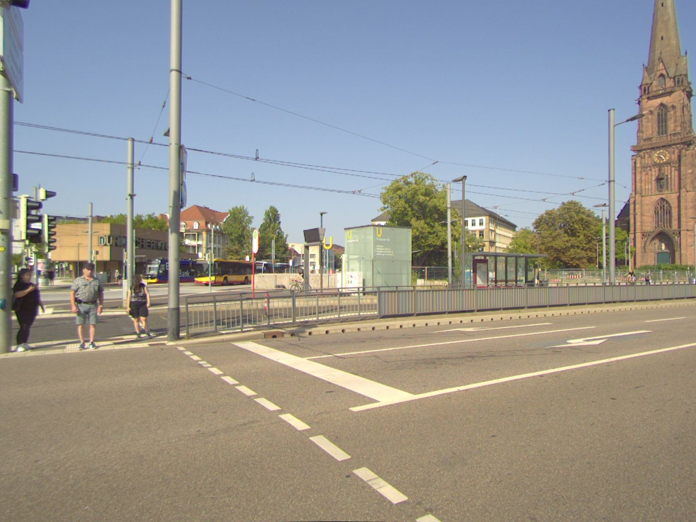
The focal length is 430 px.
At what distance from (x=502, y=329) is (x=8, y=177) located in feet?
38.6

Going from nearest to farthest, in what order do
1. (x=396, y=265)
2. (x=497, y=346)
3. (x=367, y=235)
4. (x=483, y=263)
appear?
(x=497, y=346) → (x=367, y=235) → (x=396, y=265) → (x=483, y=263)

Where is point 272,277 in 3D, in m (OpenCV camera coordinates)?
(-6.70, 1.40, 37.91)

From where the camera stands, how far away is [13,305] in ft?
27.8

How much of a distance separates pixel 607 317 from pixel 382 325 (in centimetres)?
771

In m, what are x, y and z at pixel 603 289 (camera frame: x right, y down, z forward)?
(11.94, 1.27, 20.33)

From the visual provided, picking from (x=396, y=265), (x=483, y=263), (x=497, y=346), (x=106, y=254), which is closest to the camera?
(x=497, y=346)

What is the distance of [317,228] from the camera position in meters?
22.1

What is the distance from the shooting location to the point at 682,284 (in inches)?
980

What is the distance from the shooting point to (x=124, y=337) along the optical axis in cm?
969

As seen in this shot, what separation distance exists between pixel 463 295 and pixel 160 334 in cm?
988

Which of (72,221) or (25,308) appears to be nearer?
(25,308)

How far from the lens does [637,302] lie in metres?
20.6

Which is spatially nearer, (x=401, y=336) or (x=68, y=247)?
(x=401, y=336)

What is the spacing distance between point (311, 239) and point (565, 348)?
52.8 feet

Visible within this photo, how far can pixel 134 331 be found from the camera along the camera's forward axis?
34.0ft

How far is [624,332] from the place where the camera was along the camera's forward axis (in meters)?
10.3

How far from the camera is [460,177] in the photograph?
1542 centimetres

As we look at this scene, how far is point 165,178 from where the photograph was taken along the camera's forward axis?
9620 mm

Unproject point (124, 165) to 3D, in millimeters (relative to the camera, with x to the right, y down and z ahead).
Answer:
(-9852, -4049, 18667)

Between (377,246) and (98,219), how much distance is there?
44795 millimetres

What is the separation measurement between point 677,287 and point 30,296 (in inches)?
1169

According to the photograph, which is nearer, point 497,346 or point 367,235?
point 497,346
